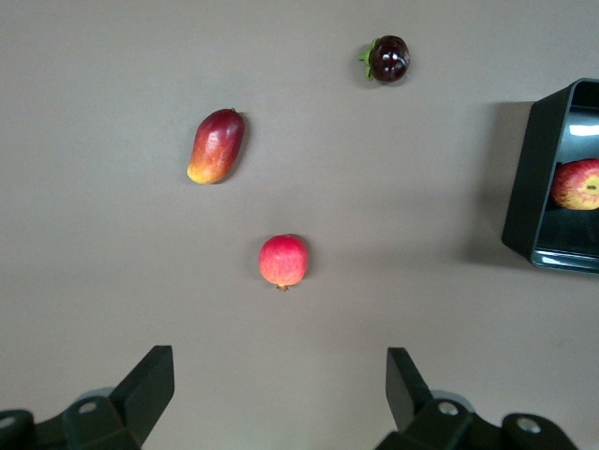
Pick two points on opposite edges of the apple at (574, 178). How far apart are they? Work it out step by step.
True size ≈ 6.7 cm
Opposite edges: (574, 161), (574, 209)
Size in pixels = 209 − 161 = 48 px
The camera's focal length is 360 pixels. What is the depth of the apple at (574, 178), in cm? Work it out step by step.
Depth = focal length × true size ÷ size in pixels = 360 × 6.7 ÷ 48 = 50.2 cm
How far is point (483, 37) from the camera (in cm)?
52.9
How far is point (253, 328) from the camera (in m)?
0.63
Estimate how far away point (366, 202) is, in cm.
58.2
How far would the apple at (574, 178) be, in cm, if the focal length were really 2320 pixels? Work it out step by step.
Depth = focal length × true size ÷ size in pixels = 2320 × 6.7 ÷ 48 = 323.8 cm
